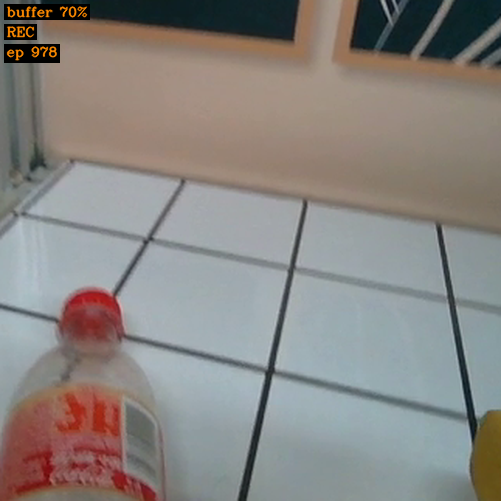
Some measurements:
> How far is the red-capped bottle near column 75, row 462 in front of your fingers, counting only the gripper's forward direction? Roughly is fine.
The along-axis distance from the fingertips to the red-capped bottle near column 75, row 462 works out to 0.07 metres.
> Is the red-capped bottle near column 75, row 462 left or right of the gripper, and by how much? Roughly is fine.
With respect to the gripper tips, the lateral displacement of the red-capped bottle near column 75, row 462 is 0.03 metres left.
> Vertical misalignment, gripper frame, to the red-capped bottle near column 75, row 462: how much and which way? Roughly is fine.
The up/down move of the end effector in its own frame that lines it up with the red-capped bottle near column 75, row 462 is 0.08 metres down.
